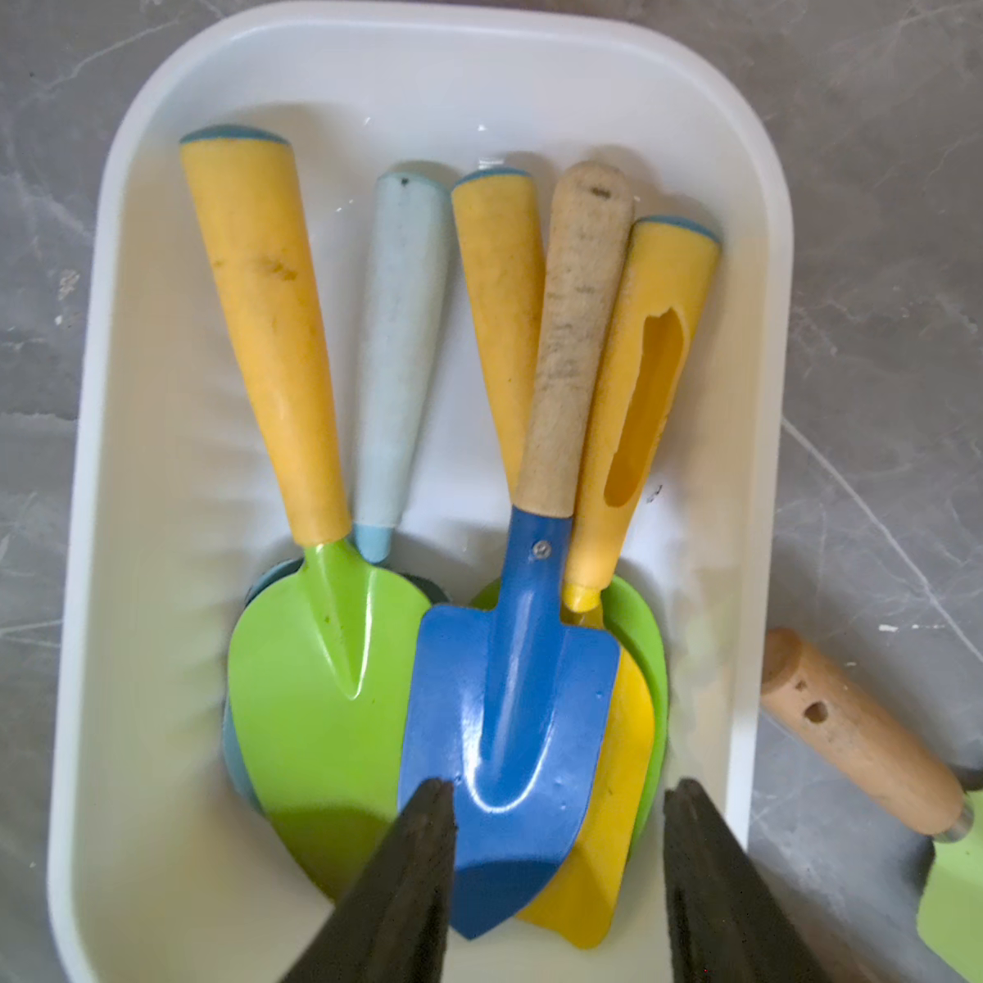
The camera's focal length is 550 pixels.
For the yellow shovel handle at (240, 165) to have a larger x coordinate than the blue metal shovel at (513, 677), which way must the x-axis increase across the image: left or right?
left
After rotating the image 180 degrees, is the blue metal shovel on the right or left of the yellow shovel handle?
left
Treating the image as a 2D array with row 0 at the bottom, is the blue metal shovel in a higher-numbered row than the yellow shovel handle?
no
